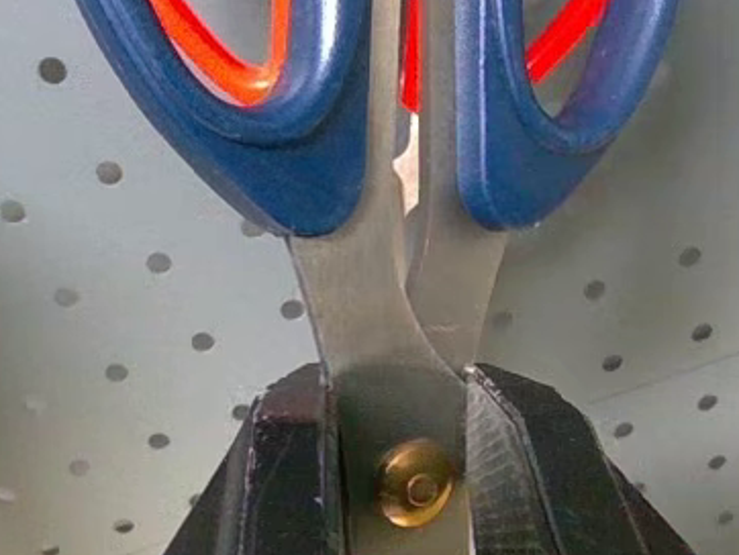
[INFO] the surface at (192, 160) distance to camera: 79 mm.
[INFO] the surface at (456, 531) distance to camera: 103 mm.
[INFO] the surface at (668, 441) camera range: 259 mm.
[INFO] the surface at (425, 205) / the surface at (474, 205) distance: 5 mm.
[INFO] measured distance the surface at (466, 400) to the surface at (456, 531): 18 mm.
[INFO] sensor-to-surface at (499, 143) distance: 90 mm.
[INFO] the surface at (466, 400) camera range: 99 mm.
